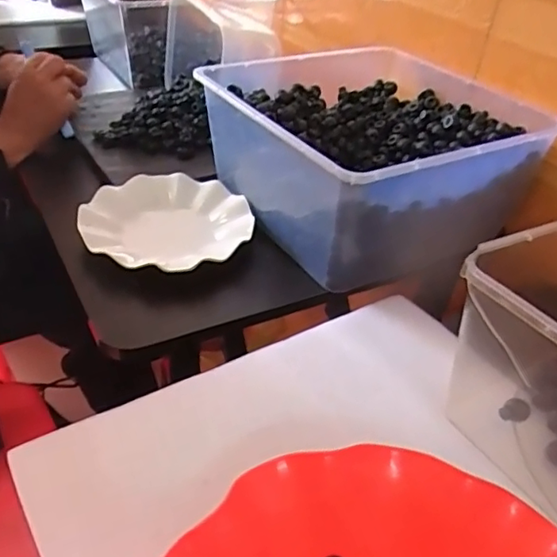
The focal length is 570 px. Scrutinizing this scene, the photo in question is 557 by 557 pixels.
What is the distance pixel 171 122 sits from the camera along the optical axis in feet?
2.630

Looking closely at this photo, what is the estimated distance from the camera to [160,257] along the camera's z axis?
1.914 ft

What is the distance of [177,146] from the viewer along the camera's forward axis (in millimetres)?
780

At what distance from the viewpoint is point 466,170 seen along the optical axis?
21.82 inches

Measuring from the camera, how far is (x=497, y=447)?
1.379 feet

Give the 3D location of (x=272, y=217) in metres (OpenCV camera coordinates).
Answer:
(-0.007, -0.068, 0.645)

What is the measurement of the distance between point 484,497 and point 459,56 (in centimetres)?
82.1

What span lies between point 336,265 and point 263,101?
0.236m

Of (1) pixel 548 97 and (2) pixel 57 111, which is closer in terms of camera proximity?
(1) pixel 548 97

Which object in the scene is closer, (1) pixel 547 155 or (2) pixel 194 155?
(1) pixel 547 155

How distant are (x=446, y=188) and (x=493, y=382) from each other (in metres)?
0.191

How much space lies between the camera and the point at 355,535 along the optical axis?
0.334 meters

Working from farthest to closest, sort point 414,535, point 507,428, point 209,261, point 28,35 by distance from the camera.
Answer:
1. point 28,35
2. point 209,261
3. point 507,428
4. point 414,535

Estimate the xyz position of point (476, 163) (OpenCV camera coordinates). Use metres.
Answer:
(0.189, -0.110, 0.559)

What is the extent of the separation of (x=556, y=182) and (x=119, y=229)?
1.572ft

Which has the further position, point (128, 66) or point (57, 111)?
point (128, 66)

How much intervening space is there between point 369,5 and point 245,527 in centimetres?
91.9

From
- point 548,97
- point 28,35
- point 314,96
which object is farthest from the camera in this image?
point 28,35

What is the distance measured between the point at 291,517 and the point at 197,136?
58.6cm

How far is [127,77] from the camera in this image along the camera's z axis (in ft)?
3.435

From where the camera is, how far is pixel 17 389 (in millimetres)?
799

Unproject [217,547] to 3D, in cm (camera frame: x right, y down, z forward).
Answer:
(-3.3, 14.4, 30.2)

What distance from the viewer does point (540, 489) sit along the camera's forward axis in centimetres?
40.1
